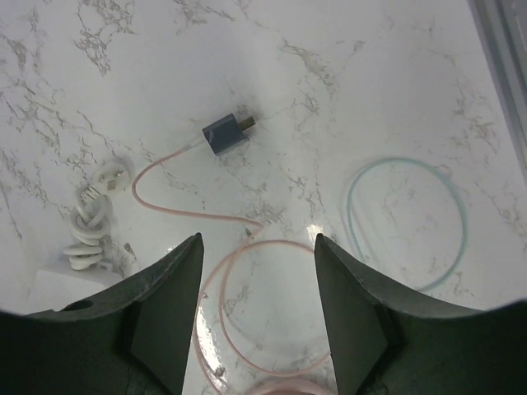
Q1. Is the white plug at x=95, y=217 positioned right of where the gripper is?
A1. No.

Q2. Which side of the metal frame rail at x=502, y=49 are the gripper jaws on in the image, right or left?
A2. left

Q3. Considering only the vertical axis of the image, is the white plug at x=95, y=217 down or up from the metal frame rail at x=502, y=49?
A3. down

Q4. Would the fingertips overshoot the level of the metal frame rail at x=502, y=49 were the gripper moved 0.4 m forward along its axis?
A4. Yes.

